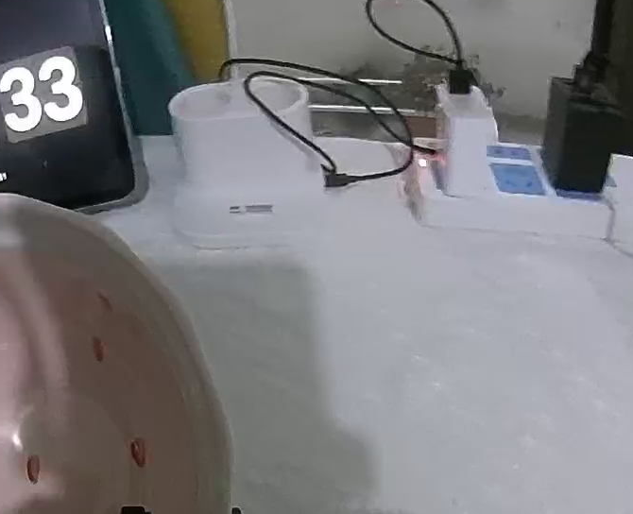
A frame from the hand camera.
<question>For this photo, is the spot at (x=251, y=454) or the spot at (x=188, y=231) closer to the camera?</question>
<answer>the spot at (x=251, y=454)</answer>
<question>For this photo, is the spot at (x=339, y=160) or the spot at (x=423, y=313) closer to the camera?</question>
<answer>the spot at (x=423, y=313)</answer>
<question>For this photo, is the spot at (x=301, y=297) or the spot at (x=138, y=419) closer to the camera?</question>
<answer>the spot at (x=138, y=419)</answer>
